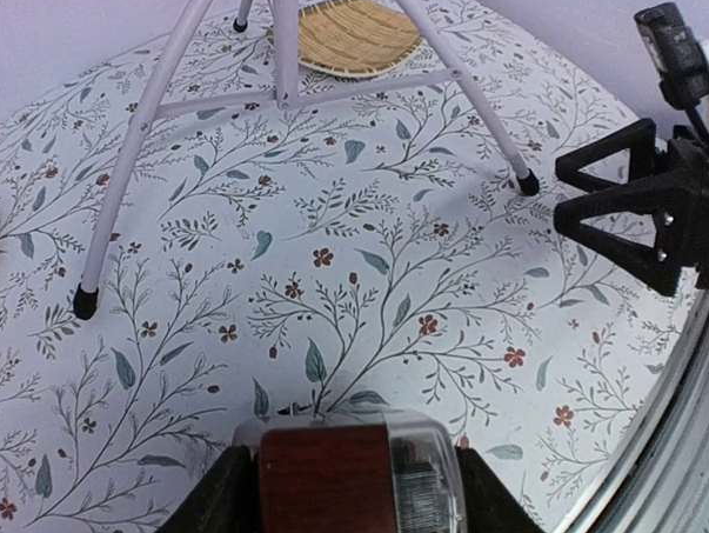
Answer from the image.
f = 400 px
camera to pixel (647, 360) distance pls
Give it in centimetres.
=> 29.4
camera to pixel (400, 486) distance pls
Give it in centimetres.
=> 7.1
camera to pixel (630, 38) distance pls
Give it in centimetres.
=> 46.7
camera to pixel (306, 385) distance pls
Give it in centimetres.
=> 26.4
